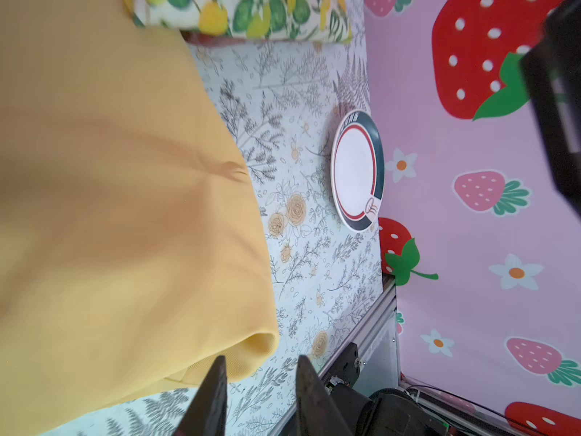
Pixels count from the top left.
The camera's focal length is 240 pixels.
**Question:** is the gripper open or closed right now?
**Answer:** the gripper looks partly open, with a gap between its two dark fingers.

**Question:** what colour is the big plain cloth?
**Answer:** yellow-orange

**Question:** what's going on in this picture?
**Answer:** a gripper's dark fingers are over a floral-patterned surface with a large piece of cloth, a round plate-like object and some lemon-print fabric on it, next to a strawberry-print backdrop.

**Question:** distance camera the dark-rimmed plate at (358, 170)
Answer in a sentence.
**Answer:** The camera is separated from the dark-rimmed plate at (358, 170) by 43.2 cm.

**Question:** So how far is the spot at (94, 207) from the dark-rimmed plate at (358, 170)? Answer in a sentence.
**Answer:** The spot at (94, 207) and the dark-rimmed plate at (358, 170) sit about 38.4 cm from each other.

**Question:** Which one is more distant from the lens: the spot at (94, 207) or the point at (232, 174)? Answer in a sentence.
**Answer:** Between the spot at (94, 207) and the point at (232, 174), the one lying at greater depth is the point at (232, 174).

